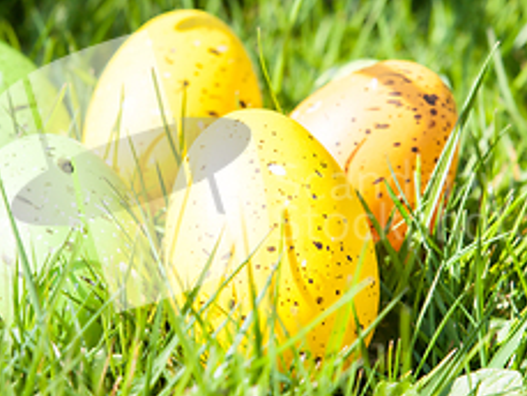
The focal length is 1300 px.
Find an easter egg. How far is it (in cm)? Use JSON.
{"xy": [270, 238], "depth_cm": 28.0}
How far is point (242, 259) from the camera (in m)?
0.280
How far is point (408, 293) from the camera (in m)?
0.313
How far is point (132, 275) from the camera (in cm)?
29.0
